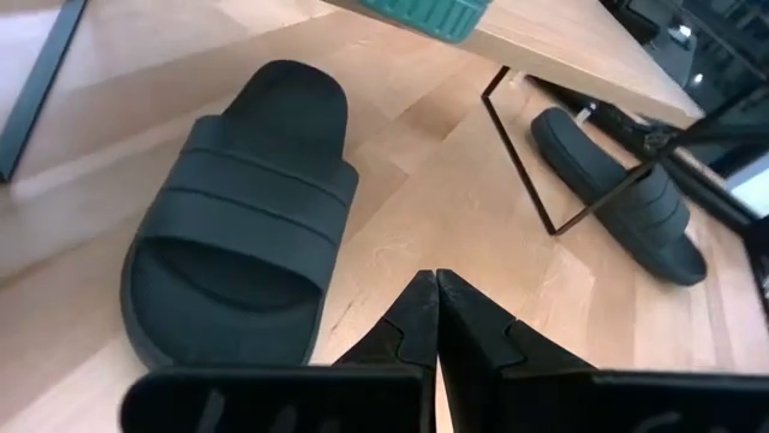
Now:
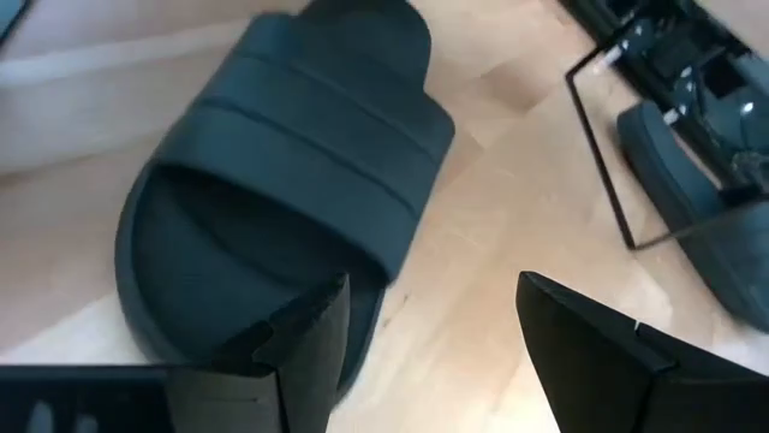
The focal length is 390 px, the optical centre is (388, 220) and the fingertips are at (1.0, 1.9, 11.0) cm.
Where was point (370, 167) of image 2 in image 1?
[294, 215]
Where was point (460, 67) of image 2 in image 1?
[383, 110]
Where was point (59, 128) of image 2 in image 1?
[62, 224]
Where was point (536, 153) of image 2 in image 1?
[458, 169]
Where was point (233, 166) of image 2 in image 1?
[194, 232]
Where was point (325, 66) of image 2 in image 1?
[251, 149]
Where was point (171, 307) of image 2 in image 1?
[163, 335]
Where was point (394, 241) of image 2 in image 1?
[320, 265]
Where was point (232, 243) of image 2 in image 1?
[204, 285]
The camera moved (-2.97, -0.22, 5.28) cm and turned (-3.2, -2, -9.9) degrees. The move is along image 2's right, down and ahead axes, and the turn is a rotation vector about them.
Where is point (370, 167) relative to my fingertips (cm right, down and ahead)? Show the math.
Same point in image 1: (294, 215)
Lens distortion: small
Corrected for the turn = (294, 215) rotated by (3.2, 2, 9.9) degrees = (312, 179)
Disparity in x = 312 − 370 = -58 px
Pixels from centre = 312 − 388 = -76 px
Depth = (focal length × move right − pixels from centre × move ahead) ÷ disparity = (390 × (-2.97) − (-76) × 5.28) ÷ (-58) = (-1158.3 − (-401.28)) ÷ (-58) = -757.02 ÷ (-58) = 13.1 cm
Right of the camera = (x − centre x) × depth ÷ focal length = (370 − 388) × 13.1 ÷ 390 = -0.6 cm
Down from the camera = (y − centre y) × depth ÷ focal length = (167 − 220) × 13.1 ÷ 390 = -1.8 cm
From the fingertips = (right, down, depth) − fingertips = (-0.6, -1.8, 13.1) − (1.0, 1.9, 11.0) = (-1.6, -3.7, 2.1) cm
Is that point where the fingertips would close? no
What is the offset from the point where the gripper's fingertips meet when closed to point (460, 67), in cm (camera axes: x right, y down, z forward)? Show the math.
Same point in image 1: (383, 110)
Lens distortion: small
Corrected for the turn = (383, 110) rotated by (3.2, 2, 9.9) degrees = (418, 88)
Disparity in x = 418 − 460 = -42 px
Pixels from centre = 418 − 388 = 30 px
Depth = (focal length × move right − pixels from centre × move ahead) ÷ disparity = (390 × (-2.97) − 30 × 5.28) ÷ (-42) = (-1158.3 − 158.4) ÷ (-42) = -1316.7 ÷ (-42) = 31.4 cm
Right of the camera = (x − centre x) × depth ÷ focal length = (460 − 388) × 31.4 ÷ 390 = 5.8 cm
Down from the camera = (y − centre y) × depth ÷ focal length = (67 − 220) × 31.4 ÷ 390 = -12.3 cm
From the fingertips = (right, down, depth) − fingertips = (5.8, -12.3, 31.4) − (1.0, 1.9, 11.0) = (4.8, -14.2, 20.4) cm
Is that point where the fingertips would close? no
